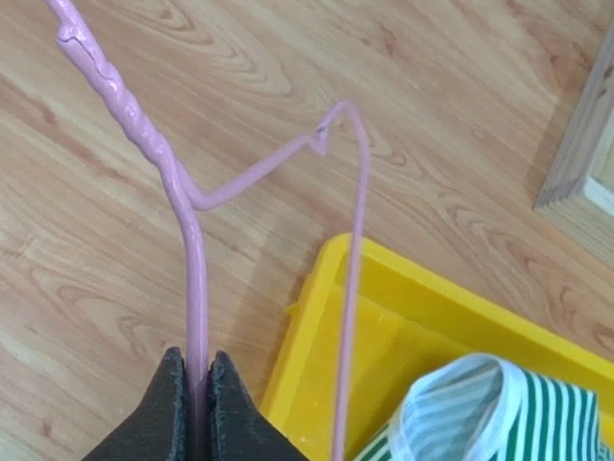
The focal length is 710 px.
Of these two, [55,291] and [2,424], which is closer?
[2,424]

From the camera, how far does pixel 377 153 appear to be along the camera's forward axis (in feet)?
1.80

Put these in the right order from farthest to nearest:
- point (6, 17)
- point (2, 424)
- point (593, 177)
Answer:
point (593, 177), point (6, 17), point (2, 424)

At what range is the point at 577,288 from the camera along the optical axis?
0.60 m

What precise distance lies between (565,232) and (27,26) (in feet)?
1.42

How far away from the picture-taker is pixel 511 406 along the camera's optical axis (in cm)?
43.2

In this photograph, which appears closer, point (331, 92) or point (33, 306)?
point (33, 306)

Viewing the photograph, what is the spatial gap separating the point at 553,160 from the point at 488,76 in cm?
8.7

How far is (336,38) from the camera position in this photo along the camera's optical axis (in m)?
0.56

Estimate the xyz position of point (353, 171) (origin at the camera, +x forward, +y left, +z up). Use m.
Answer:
(0.537, -0.032, 0.042)

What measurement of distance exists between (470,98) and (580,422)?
26.9 centimetres

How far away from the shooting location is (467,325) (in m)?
0.50

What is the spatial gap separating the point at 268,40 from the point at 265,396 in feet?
0.85

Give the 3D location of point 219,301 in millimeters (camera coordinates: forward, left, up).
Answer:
(469, 59, -47)

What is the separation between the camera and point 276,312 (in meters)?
0.48

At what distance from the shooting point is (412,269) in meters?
0.46

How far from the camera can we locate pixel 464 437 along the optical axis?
0.45m

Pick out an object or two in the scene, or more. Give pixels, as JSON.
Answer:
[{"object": "thin pink wire hanger", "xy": [195, 274]}]
